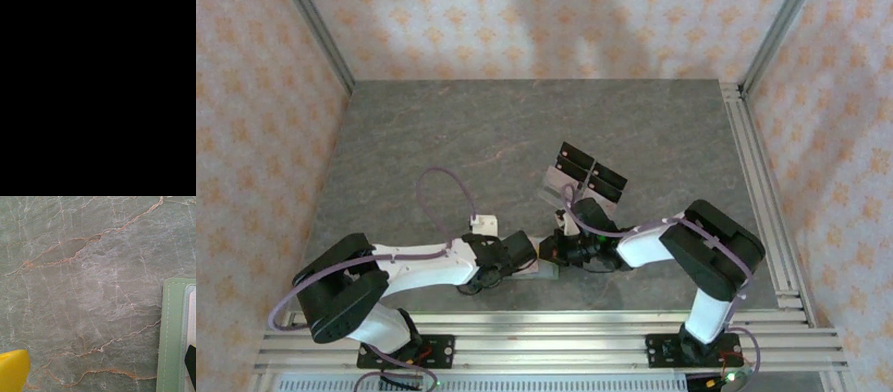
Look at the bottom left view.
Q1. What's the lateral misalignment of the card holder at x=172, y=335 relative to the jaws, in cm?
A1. Right 4.3 centimeters

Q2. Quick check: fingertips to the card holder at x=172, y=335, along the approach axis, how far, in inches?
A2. Approximately 0.6 inches

